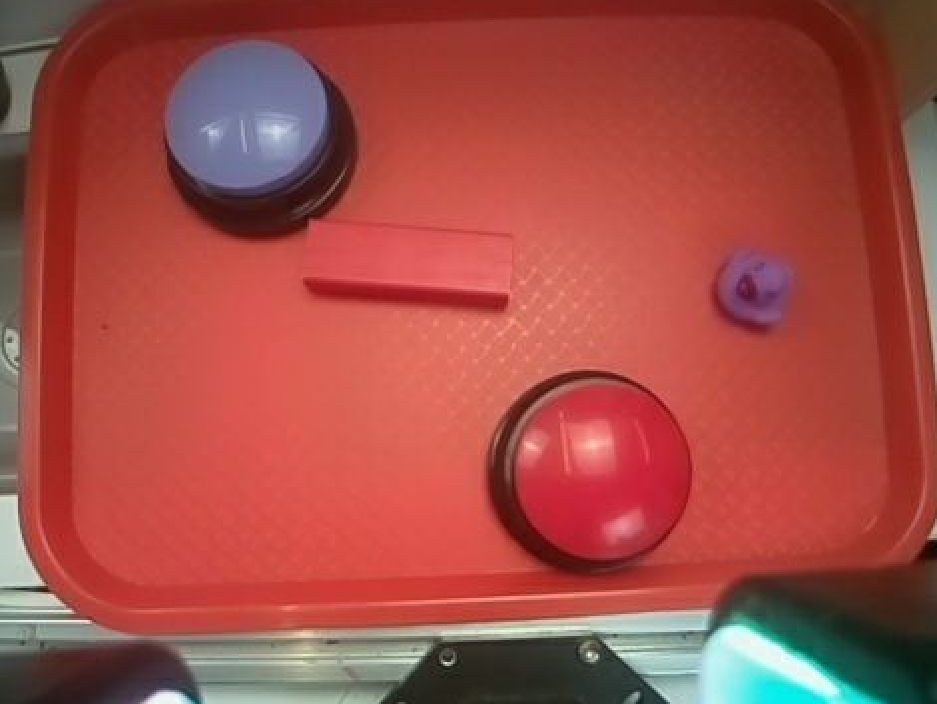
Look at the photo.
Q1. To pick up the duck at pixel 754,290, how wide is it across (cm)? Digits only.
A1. 3.4

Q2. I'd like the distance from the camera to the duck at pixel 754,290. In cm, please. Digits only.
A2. 29.2

